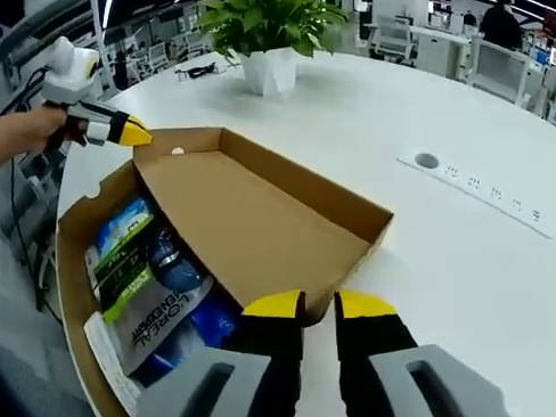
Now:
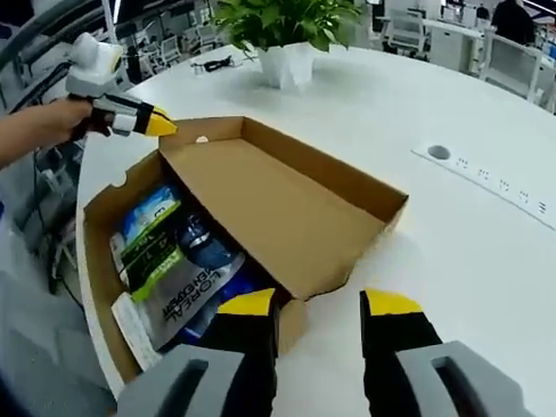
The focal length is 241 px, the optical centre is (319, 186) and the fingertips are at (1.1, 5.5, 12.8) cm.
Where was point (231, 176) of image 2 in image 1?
[205, 188]
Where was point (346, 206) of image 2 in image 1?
[327, 225]
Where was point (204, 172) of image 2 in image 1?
[177, 186]
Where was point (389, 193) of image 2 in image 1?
[373, 211]
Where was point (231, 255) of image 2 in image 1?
[200, 278]
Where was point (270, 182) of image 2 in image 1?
[246, 196]
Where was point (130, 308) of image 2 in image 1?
[101, 328]
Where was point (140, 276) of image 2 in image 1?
[111, 294]
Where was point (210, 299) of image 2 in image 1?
[178, 324]
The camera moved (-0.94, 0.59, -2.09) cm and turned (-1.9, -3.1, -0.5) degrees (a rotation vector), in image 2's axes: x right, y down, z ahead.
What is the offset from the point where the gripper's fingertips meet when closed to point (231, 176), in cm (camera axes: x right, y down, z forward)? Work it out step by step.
Match in image 1: (205, 188)
Lens distortion: too large to triangulate
Estimated depth ≈ 27.9 cm
Right of the camera ≈ -10.6 cm
Down from the camera ≈ -1.3 cm
From the fingertips = (right, down, depth) - fingertips = (-10.6, -1.3, 27.9) - (1.1, 5.5, 12.8) = (-11.7, -6.8, 15.1) cm
If I closed now, would that point be between the fingertips? no
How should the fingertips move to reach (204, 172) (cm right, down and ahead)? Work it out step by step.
Match in image 1: (177, 186)
Lens distortion: too large to triangulate
Estimated depth ≈ 26.8 cm
Right of the camera ≈ -13.9 cm
Down from the camera ≈ -1.7 cm
From the fingertips = (right, down, depth) - fingertips = (-13.9, -1.7, 26.8) - (1.1, 5.5, 12.8) = (-15.0, -7.2, 14.0) cm
If I closed now, would that point be between the fingertips? no
